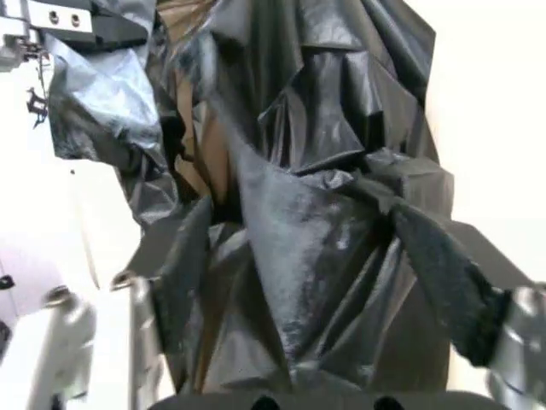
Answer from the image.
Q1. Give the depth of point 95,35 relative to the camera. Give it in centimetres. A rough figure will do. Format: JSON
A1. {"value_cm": 15}

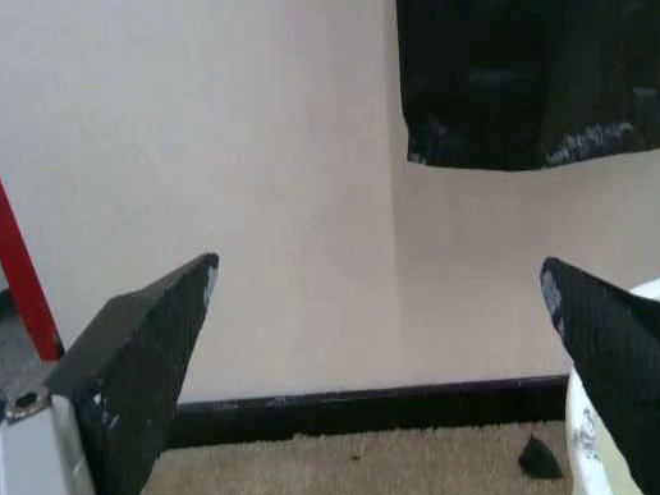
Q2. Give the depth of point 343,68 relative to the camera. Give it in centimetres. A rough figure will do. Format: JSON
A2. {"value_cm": 38}

